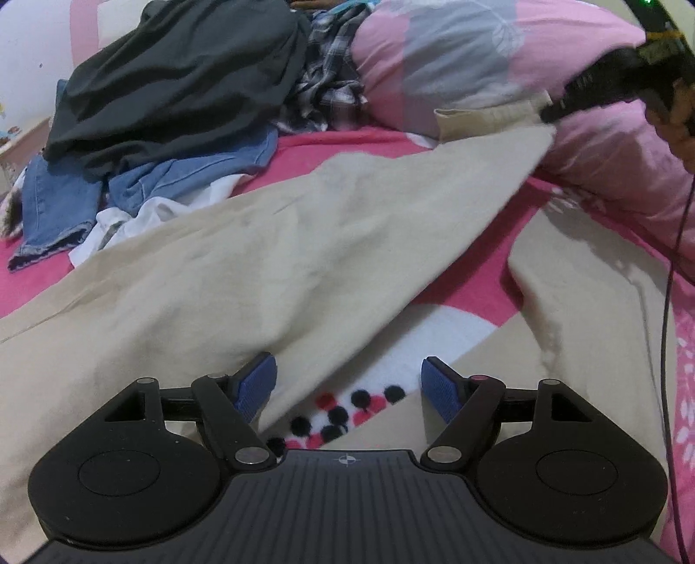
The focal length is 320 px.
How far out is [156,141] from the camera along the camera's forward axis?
11.52 inches

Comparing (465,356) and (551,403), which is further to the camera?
(465,356)

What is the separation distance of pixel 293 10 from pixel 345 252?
0.459 meters

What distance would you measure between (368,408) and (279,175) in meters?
0.260

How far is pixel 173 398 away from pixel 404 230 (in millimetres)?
141

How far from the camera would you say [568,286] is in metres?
0.212

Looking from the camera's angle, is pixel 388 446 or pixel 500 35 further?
pixel 500 35

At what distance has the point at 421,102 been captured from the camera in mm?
357

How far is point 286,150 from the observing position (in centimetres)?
37.3

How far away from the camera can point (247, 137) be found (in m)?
0.350

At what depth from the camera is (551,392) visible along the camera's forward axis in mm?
79

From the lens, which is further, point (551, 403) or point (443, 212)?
point (443, 212)

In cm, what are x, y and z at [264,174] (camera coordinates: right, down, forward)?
(-9.0, -11.8, 32.6)

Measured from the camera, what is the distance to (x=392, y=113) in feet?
1.307

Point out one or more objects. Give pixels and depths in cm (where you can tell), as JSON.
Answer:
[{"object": "bulky pink duvet", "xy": [478, 57], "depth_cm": 28.3}, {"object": "white wall", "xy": [31, 57]}, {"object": "pink bedspread", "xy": [347, 143], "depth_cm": 38.9}]

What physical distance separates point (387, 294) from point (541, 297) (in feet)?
0.346

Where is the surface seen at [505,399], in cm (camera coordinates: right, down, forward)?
(4.7, 3.5, 8.6)

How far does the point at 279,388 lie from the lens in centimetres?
13.3
